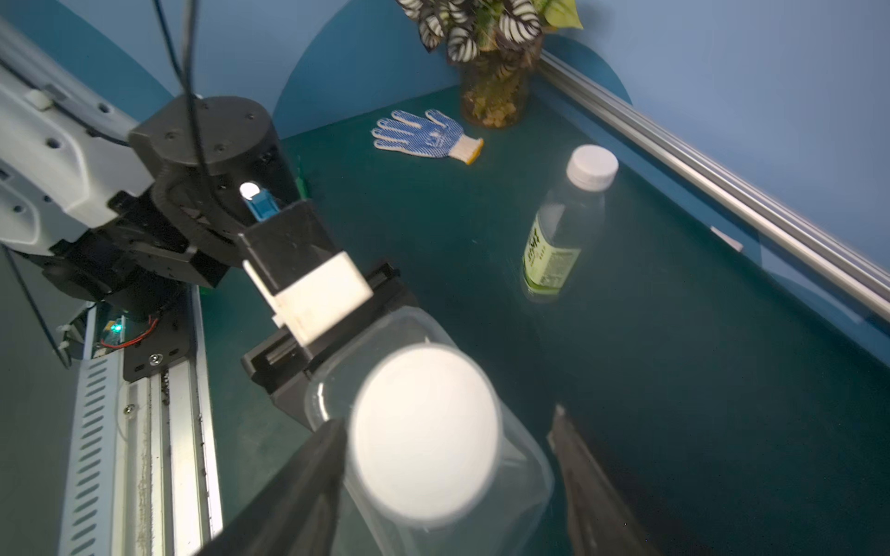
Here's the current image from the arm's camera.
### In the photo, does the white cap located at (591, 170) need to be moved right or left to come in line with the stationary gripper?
left

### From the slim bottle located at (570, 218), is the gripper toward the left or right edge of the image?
left

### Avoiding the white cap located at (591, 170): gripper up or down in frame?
down

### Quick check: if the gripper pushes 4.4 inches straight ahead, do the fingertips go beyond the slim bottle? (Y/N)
N

